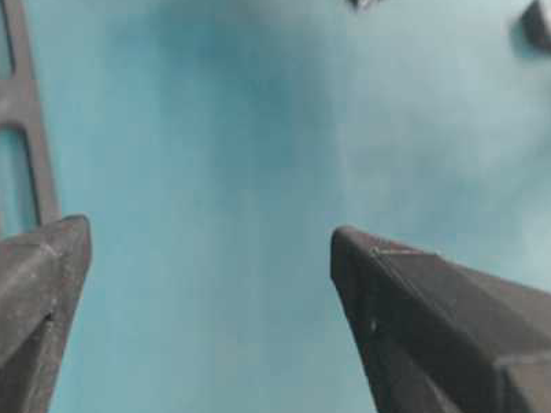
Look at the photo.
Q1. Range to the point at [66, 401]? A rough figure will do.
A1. 34 centimeters

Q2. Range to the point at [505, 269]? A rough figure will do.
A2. 44 centimeters

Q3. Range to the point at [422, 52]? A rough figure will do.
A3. 50 centimeters

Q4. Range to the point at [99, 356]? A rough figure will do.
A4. 35 centimeters

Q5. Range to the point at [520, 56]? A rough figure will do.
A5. 52 centimeters

